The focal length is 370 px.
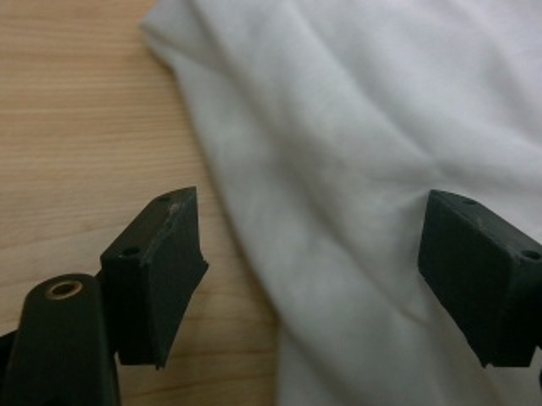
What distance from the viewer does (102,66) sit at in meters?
0.147

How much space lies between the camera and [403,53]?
12.3 cm

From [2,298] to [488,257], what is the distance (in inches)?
4.89

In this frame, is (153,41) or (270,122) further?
(153,41)

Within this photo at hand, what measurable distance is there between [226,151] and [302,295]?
2.01 inches

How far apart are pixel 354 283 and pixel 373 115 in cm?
5.0

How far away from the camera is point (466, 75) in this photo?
5.11 inches

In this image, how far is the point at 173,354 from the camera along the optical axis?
0.346ft

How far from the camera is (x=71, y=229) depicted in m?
0.115

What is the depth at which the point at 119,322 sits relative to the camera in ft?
0.230

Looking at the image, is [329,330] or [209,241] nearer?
[329,330]

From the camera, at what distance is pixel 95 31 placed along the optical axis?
156 mm

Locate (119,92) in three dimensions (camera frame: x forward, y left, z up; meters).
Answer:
(0.143, 0.058, 0.043)

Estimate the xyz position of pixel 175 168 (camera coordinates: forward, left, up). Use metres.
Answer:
(0.130, 0.034, 0.012)

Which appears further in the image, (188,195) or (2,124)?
(2,124)

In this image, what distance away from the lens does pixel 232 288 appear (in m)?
0.114

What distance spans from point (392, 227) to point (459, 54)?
0.077m

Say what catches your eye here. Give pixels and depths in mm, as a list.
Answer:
- white cloth [427,127]: 110 mm
